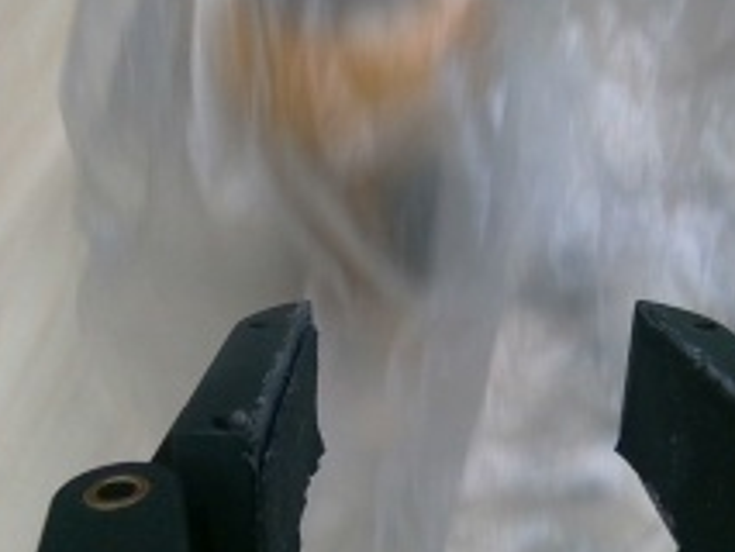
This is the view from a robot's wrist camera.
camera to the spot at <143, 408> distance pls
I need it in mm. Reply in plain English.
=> 250 millimetres, roughly.
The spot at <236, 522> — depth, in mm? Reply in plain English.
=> Depth: 72 millimetres.
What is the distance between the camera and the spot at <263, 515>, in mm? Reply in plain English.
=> Roughly 73 millimetres.
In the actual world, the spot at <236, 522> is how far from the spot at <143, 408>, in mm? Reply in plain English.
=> Best guess: 189 millimetres.
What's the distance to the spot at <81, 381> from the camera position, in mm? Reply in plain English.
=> About 256 millimetres from the camera.
